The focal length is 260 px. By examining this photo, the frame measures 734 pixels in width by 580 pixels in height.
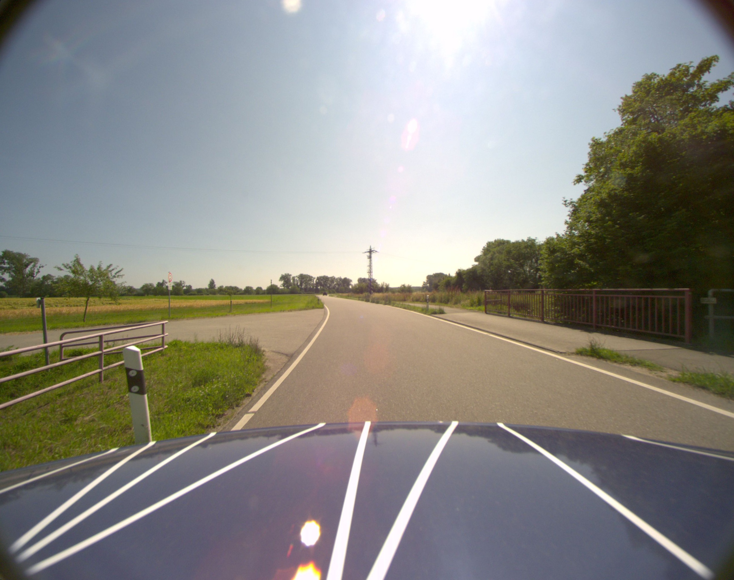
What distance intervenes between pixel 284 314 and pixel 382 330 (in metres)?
11.0

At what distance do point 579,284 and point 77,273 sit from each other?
2722 cm

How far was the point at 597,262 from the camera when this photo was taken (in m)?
9.01

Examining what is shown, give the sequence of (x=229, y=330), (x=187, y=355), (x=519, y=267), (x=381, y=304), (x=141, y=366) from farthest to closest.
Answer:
1. (x=519, y=267)
2. (x=381, y=304)
3. (x=229, y=330)
4. (x=187, y=355)
5. (x=141, y=366)

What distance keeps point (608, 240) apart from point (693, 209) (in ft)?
7.96

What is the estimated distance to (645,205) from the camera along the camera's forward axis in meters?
7.84

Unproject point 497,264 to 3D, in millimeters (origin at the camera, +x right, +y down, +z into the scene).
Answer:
(28848, -6477, 57829)

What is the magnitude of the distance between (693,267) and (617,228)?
78.8 inches

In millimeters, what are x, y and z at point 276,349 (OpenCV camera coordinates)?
(-2818, 1715, 7870)

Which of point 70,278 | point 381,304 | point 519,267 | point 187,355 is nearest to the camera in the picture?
point 187,355

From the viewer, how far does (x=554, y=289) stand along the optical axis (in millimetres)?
10253

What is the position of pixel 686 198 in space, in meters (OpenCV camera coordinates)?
(9.98, -2.94, 8.10)

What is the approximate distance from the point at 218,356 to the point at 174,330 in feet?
25.4

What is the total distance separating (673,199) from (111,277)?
29325 mm

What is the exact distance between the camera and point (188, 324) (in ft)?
46.6

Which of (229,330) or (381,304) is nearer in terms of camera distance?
(229,330)

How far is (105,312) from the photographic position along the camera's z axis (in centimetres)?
2623

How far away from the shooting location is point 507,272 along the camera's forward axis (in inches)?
2350

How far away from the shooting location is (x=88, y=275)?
17049 mm

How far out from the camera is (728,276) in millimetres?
7351

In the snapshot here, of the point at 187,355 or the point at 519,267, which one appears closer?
the point at 187,355

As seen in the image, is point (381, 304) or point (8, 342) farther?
point (381, 304)

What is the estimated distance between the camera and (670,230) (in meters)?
6.96
